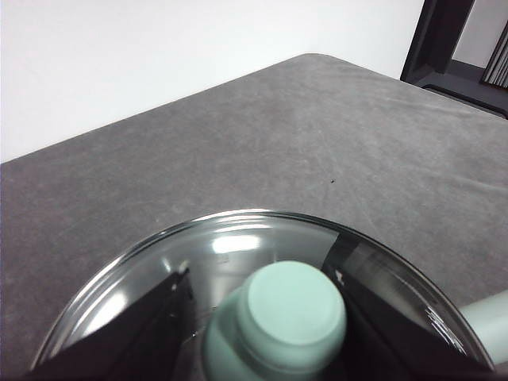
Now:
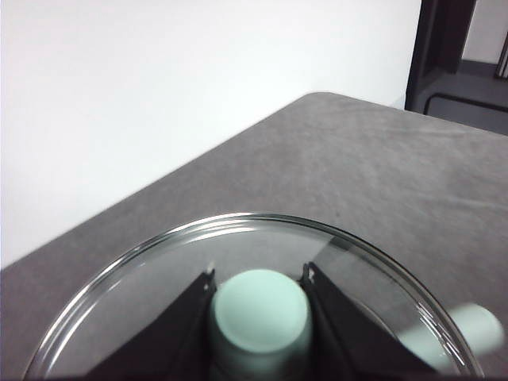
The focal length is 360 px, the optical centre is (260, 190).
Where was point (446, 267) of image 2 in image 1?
[454, 251]
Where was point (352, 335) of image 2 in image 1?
on the gripper
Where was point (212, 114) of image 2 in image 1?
[197, 53]
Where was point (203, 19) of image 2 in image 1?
out of view
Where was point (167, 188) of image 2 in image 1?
[134, 130]
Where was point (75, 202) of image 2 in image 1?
[16, 127]
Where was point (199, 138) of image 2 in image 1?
[179, 79]
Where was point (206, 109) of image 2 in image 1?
[191, 44]
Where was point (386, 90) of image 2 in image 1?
[382, 70]
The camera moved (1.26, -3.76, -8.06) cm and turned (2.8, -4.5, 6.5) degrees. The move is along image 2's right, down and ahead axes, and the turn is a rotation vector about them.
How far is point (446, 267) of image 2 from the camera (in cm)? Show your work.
Match in image 1: (454, 251)
Lens distortion: small
Corrected for the turn = (454, 251) rotated by (-2.8, 4.5, -6.5) degrees = (501, 247)
Shift in x = 501 - 446 = 55 px
Pixels from centre = 501 - 260 = 241 px
Depth = (focal length * move right - pixels from centre * move ahead) / shift = (360 * 1.26 - 241 * (-8.06)) / 55 = (453.6 - (-1942.46)) / 55 = 2396.06 / 55 = 43.6 cm
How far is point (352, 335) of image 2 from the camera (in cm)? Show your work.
Match in image 1: it moves with the camera, so can't triangulate
Depth by eye ≈ 7.7 cm
